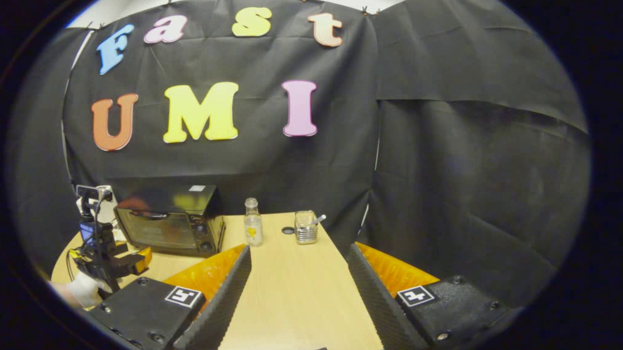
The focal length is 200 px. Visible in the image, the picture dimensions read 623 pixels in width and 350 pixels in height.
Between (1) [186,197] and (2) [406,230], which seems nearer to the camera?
(1) [186,197]

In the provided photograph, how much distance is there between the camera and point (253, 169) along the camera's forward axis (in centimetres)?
86.5

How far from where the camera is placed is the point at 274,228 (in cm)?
73.9

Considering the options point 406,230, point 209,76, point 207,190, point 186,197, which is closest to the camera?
point 186,197

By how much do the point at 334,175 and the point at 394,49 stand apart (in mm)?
863

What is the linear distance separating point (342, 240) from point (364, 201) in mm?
328

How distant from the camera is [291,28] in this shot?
72.6 centimetres

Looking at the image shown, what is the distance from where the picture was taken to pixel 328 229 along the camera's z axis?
111.2 cm

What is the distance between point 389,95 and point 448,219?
72.7cm

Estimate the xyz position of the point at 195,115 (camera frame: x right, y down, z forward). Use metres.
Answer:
(-0.509, -0.298, 0.716)

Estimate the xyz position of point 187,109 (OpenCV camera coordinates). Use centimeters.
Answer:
(-54.3, -33.0, 69.5)

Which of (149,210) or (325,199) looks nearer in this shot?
(149,210)

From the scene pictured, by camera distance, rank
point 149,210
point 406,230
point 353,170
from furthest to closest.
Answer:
point 353,170 > point 406,230 > point 149,210

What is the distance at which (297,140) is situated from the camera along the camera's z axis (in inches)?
35.29

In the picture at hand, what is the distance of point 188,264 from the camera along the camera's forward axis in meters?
0.45

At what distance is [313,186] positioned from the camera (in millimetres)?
992

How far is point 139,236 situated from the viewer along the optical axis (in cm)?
42.1

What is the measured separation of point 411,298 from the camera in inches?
2.48

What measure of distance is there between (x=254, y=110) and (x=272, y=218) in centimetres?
54.9

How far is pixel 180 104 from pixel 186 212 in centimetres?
57.9

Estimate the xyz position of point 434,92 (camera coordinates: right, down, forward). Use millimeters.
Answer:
(527, -387, 634)

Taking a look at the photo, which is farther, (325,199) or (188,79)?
(325,199)

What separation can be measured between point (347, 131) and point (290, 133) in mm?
300
